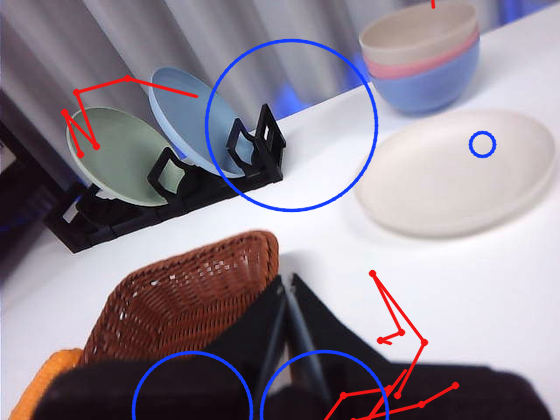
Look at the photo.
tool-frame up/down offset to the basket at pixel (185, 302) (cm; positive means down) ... 18.4
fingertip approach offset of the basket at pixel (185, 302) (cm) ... 25.7
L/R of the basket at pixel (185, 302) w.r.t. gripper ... left
